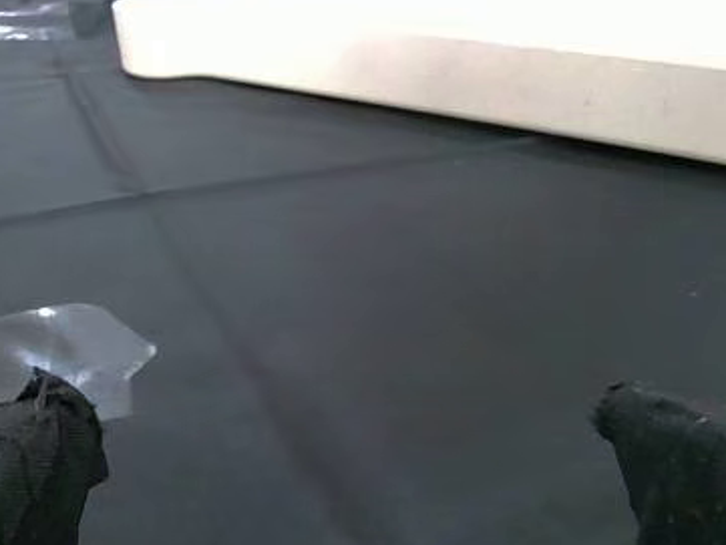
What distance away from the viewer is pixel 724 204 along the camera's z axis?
295mm

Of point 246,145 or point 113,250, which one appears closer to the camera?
point 113,250

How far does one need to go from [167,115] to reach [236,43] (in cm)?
6.8

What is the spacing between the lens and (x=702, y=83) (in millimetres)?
324

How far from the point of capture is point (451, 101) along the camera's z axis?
0.376 meters

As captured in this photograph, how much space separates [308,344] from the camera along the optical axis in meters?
0.214

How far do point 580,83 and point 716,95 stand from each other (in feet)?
0.169

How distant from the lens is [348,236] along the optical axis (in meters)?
0.274

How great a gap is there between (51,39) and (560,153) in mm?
343

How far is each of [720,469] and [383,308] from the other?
0.509 ft

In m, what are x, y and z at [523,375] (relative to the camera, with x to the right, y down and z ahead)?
(0.039, 0.026, 0.205)

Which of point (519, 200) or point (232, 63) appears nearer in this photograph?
point (519, 200)

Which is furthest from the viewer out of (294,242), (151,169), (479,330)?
(151,169)

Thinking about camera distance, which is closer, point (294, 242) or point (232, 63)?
point (294, 242)

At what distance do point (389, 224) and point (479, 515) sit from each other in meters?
0.137

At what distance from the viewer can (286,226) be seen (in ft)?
0.914

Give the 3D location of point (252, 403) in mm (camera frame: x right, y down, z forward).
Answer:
(-26, 31, 190)

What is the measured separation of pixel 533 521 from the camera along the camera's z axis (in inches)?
6.33

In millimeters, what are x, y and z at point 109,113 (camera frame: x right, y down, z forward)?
(-119, -74, 385)

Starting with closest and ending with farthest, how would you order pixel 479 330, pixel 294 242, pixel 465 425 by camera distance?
1. pixel 465 425
2. pixel 479 330
3. pixel 294 242

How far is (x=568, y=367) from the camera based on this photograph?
0.685 feet

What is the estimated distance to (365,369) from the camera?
0.205 m

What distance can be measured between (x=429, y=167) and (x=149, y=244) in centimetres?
11.6
